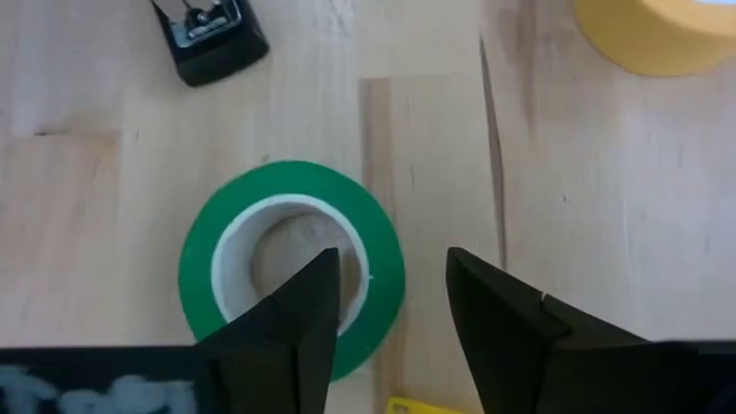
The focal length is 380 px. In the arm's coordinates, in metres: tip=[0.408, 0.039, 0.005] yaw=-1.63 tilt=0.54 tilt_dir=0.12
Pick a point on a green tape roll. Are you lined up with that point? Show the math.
Green tape roll: pixel (288, 189)
Where the gripper would land: (402, 269)
Gap right in the image ≈ -0.030 m
Gap up in the image ≈ 0.021 m
Image right, in the arm's axes = (cos(yaw), sin(yaw)) = (cos(-1.63), sin(-1.63)) = (-0.059, -0.998)
Image up, in the arm's axes = (-sin(yaw), cos(yaw)) = (0.998, -0.059)
Move = gap right * image right + gap up * image up = -0.030 * (-0.059, -0.998) + 0.021 * (0.998, -0.059) = (0.023, 0.029) m
Target = tip + move = (0.408, 0.039) + (0.023, 0.029) = (0.431, 0.068) m
Length of the move = sqrt(0.023^2 + 0.029^2) = 0.037 m
Lined up (within 0.02 m)? 0.037 >= 0.02, so no
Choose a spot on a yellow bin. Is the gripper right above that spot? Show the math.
Yellow bin: pixel (668, 38)
Where the gripper would land: (402, 269)
Gap right in the image ≈ 0.079 m
Gap up in the image ≈ 0.068 m
Image right, in the arm's axes = (cos(yaw), sin(yaw)) = (cos(-1.63), sin(-1.63)) = (-0.059, -0.998)
Image up, in the arm's axes = (-sin(yaw), cos(yaw)) = (0.998, -0.059)
Move = gap right * image right + gap up * image up = 0.079 * (-0.059, -0.998) + 0.068 * (0.998, -0.059) = (0.063, -0.083) m
Target = tip + move = (0.408, 0.039) + (0.063, -0.083) = (0.471, -0.044) m
Length of the move = sqrt(0.063^2 + (-0.083)^2) = 0.104 m
Lined up (within 0.02 m)? 0.104 >= 0.02, so no
